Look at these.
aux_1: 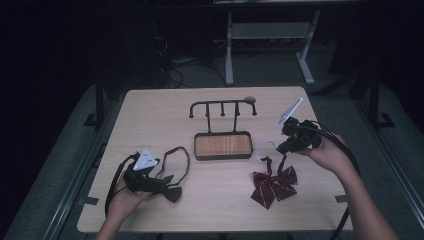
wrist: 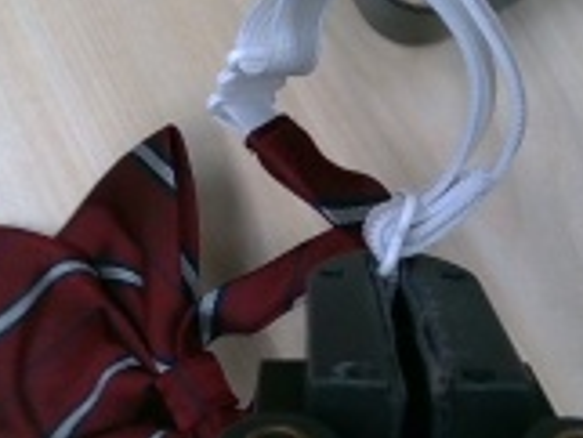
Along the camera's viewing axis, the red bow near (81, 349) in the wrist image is 21.1 cm out.
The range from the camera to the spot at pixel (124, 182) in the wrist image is 21.2 cm.
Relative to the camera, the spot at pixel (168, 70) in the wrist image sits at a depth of 23.6 cm.
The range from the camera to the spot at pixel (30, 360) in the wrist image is 21.1 cm.
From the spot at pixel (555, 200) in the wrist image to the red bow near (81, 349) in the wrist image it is 14.1 cm.
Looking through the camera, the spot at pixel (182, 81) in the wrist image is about 23.5 cm away.
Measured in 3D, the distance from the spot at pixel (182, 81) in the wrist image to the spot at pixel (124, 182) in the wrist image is 4.1 cm.
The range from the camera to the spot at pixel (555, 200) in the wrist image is 22.9 cm.
